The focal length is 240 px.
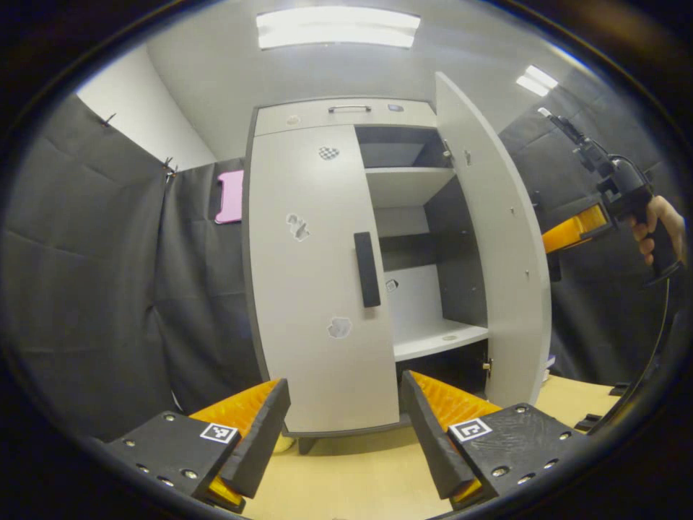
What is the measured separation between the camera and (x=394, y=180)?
0.58 metres

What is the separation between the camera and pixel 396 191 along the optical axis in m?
0.65

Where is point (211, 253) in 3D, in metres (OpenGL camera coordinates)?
(-0.672, 0.038, -1.009)

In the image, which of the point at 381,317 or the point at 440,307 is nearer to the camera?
the point at 381,317

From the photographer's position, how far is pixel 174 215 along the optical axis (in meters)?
0.97

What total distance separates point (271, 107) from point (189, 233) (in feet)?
2.75

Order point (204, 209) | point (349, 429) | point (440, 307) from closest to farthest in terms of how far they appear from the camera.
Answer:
1. point (349, 429)
2. point (440, 307)
3. point (204, 209)

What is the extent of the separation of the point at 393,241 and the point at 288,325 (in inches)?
19.75

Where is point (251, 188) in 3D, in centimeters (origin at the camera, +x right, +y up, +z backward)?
(-21.7, 18.8, -47.6)

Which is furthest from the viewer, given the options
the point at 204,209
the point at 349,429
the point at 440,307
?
the point at 204,209

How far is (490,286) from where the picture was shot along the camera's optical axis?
1.525 ft

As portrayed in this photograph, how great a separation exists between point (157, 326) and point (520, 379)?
141.6 centimetres

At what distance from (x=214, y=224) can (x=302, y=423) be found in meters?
1.08

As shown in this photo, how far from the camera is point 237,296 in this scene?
1.00 metres

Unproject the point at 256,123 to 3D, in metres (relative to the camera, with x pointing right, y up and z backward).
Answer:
(-0.253, 0.443, -0.515)

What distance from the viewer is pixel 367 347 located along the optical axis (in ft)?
1.40

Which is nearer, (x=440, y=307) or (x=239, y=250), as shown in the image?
(x=440, y=307)

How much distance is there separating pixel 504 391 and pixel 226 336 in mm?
1126

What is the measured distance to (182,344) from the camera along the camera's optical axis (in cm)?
86.9

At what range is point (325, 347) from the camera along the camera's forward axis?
42.4cm

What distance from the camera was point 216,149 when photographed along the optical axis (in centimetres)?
234.7

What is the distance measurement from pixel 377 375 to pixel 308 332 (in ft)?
0.57
